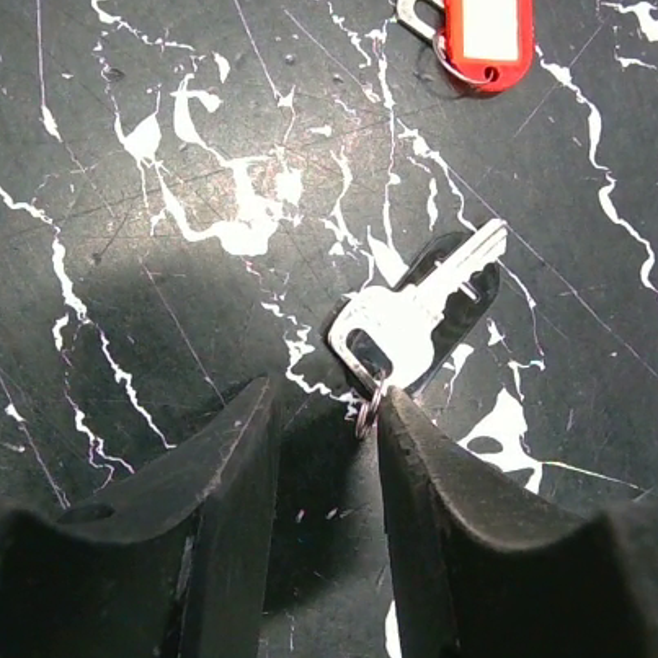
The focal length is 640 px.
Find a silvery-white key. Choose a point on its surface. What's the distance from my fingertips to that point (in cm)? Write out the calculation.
Where the fingertips would meet: at (326, 399), depth ≈ 14.9 cm
Silvery-white key: at (399, 320), depth ≈ 15.3 cm
Ahead = object depth - fingertip depth = 15.3 - 14.9 = 0.4 cm
Right of the fingertips ≈ 1.7 cm
Down from the fingertips ≈ -1.8 cm
Total distance = sqrt(ahead^2 + right^2 + down^2) = sqrt(0.4^2 + 1.7^2 + (-1.8)^2) = 2.5 cm
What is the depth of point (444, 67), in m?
0.16
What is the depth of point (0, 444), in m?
0.14
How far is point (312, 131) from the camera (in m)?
0.15
